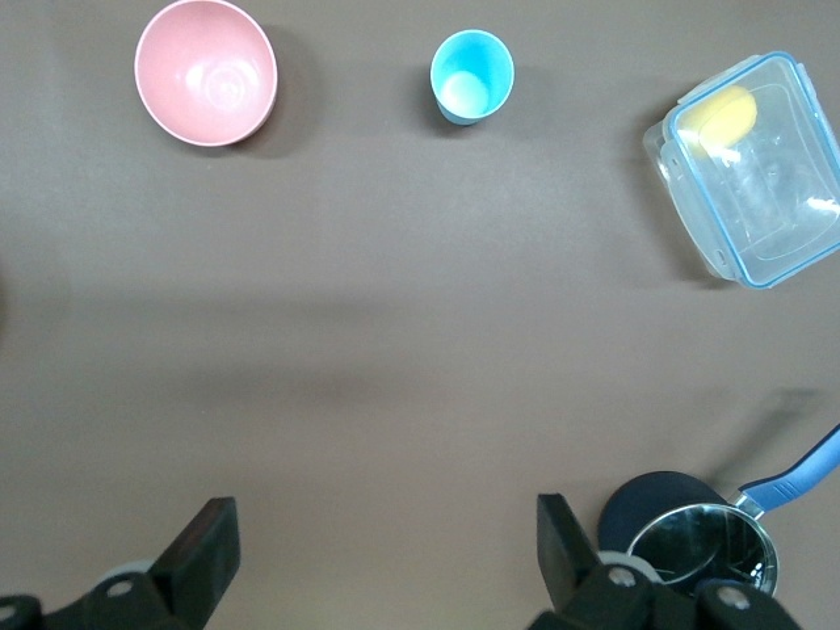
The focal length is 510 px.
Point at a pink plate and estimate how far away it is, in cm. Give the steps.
Pixel: (205, 66)
Edge pixels: (135, 72), (276, 72)
Span in pixels = 276 - 135 = 141 px
Physical span ~ 13.7 cm
Depth = focal length * physical span / span in pixels = 510 * 13.7 / 141 = 49.6 cm
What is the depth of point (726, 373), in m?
0.597
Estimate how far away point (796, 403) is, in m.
0.605
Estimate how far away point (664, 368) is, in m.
0.595
